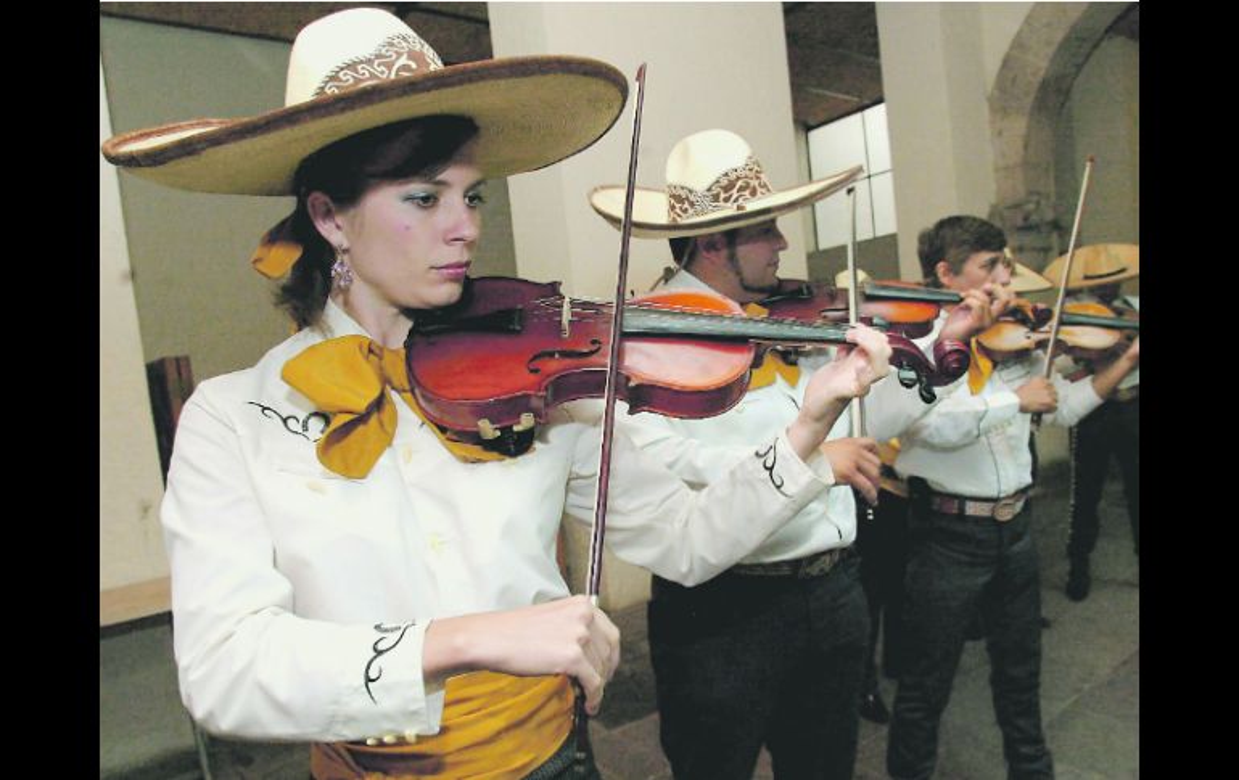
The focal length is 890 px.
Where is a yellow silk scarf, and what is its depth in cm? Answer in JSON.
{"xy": [361, 402], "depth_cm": 89.7}
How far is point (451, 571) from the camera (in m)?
0.902
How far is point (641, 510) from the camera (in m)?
1.104
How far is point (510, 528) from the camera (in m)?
0.925
